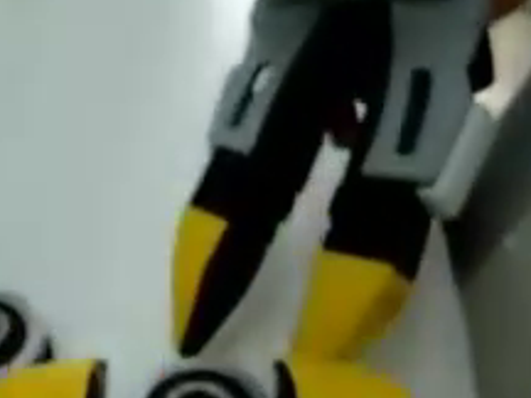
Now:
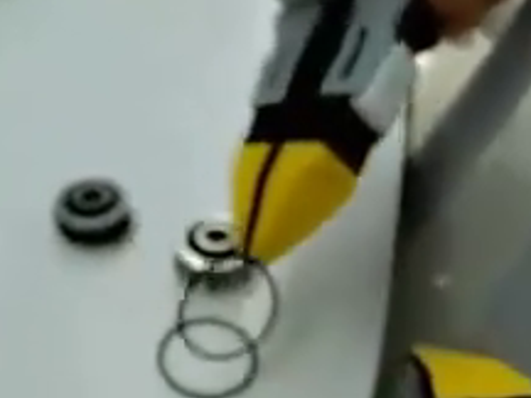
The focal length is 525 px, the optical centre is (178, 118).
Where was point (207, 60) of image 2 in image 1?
[145, 75]
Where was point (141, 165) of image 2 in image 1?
[63, 249]
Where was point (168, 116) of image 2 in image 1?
[98, 162]
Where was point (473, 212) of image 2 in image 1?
out of view
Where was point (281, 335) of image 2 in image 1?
out of view
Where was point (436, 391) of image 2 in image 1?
on the gripper
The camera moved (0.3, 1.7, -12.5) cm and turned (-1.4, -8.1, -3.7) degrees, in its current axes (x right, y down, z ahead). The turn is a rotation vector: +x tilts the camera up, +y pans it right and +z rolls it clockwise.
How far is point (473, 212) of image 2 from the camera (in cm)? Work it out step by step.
In image 1: out of view, so can't triangulate
Depth ≈ 26.4 cm
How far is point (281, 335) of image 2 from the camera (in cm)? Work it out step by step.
In image 1: out of view, so can't triangulate
Depth ≈ 22.5 cm
